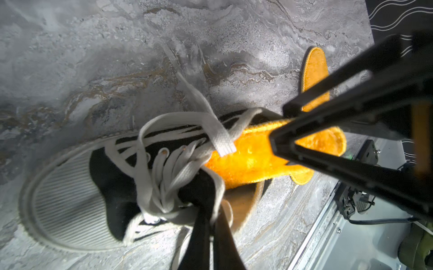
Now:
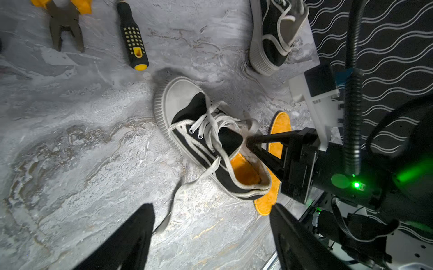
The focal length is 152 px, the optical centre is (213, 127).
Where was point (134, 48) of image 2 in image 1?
out of view
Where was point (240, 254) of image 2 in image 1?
[278, 233]
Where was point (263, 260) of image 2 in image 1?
[303, 232]
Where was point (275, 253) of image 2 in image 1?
[315, 222]
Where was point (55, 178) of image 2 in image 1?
out of view
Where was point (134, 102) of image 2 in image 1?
[94, 53]
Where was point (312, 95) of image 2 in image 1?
moved
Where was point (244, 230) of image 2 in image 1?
[280, 206]
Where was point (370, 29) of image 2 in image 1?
out of view
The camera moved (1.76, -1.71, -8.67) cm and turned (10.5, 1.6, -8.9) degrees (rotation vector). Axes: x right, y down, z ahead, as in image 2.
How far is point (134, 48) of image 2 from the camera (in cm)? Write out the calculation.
Same point in image 1: out of view, so can't triangulate
Depth by eye: about 21.4 cm
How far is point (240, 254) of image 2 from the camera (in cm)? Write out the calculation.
Same point in image 1: (278, 233)
Lens distortion: small, but non-square pixels can throw off triangulation
Depth by eye: about 30.7 cm
